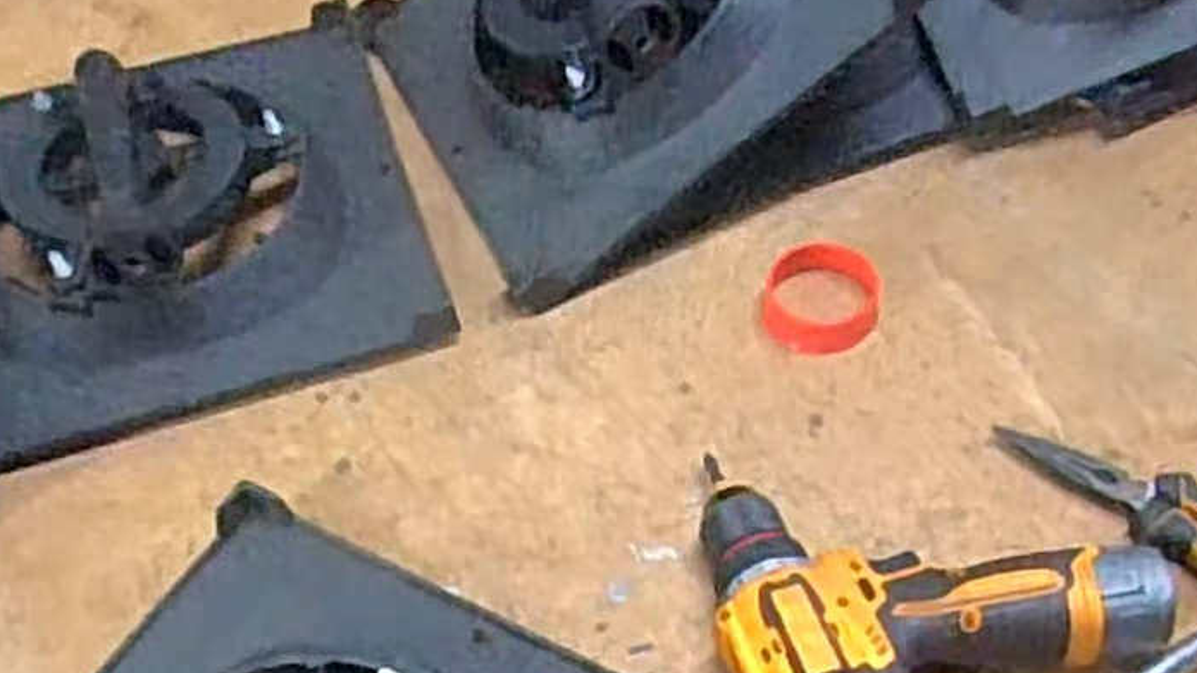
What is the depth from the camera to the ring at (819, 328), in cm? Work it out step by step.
Edges: (759, 300), (882, 300)
Physical size across the view ≈ 7.2 cm
Size in pixels = 882 - 759 = 123 px
Focal length ≈ 1330 px
Distance from the camera = focal length × physical size / size in pixels = 1330 × 7.2 / 123 = 77.9 cm
